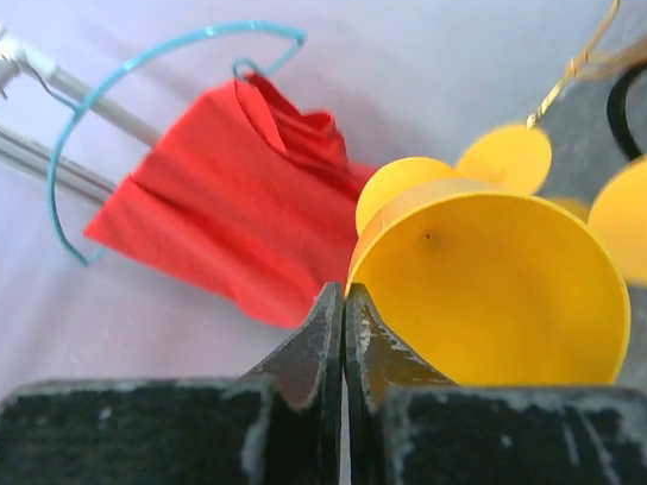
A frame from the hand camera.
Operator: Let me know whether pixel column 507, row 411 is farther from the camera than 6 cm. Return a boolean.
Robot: false
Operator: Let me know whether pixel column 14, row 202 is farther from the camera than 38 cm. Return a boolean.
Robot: true
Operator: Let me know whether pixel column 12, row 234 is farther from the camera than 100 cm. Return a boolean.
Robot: false
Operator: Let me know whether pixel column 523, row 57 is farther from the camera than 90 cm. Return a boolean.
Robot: false
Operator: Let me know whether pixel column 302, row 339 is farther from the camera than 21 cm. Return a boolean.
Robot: false
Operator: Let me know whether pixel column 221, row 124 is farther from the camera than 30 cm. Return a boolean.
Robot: true
